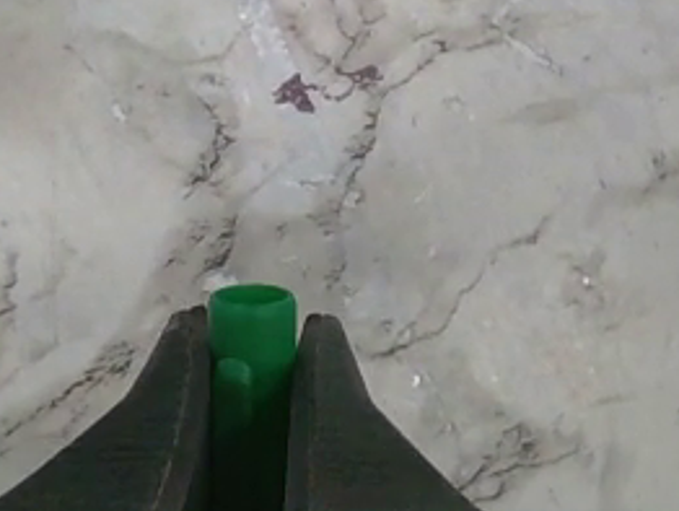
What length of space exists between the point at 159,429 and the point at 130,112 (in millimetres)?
130

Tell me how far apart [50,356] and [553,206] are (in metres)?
0.12

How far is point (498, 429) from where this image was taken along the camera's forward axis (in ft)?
0.79

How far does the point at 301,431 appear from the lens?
98 mm

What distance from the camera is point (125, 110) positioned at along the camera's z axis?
215 millimetres

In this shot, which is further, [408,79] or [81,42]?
[408,79]

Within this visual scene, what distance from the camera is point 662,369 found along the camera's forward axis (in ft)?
0.82

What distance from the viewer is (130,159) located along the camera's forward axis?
216mm

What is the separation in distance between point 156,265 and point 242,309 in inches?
3.92

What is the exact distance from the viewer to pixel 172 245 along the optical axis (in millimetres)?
218

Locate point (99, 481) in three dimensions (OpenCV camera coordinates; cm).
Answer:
(-2.0, 1.9, 8.5)

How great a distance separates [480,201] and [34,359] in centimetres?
10.6

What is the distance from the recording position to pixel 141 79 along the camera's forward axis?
216 mm

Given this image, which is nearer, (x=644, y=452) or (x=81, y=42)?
(x=81, y=42)

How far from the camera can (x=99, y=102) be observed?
0.701ft

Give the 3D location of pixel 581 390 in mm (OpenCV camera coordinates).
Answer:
(58, 32, 245)

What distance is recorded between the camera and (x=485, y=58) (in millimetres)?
238

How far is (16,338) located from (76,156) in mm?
40

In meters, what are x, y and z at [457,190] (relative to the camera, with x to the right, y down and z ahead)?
(0.027, -0.015, 0.236)
